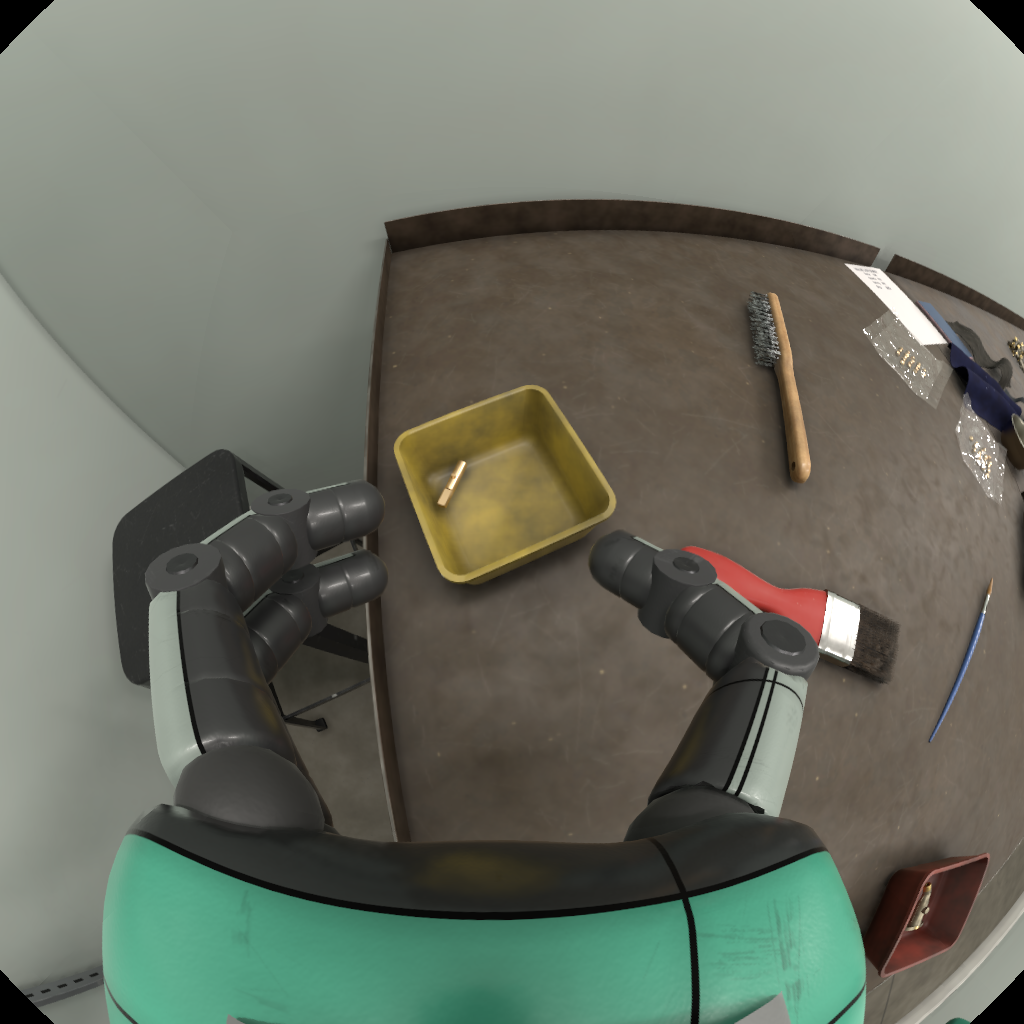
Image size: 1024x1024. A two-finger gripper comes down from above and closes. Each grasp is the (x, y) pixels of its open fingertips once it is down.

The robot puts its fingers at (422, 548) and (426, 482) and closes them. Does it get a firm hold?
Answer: No

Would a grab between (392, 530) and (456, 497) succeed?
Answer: Yes

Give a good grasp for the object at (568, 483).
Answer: [[529, 466], [595, 443]]

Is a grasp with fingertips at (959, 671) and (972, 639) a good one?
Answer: No

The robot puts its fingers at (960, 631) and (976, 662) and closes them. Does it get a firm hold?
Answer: Yes

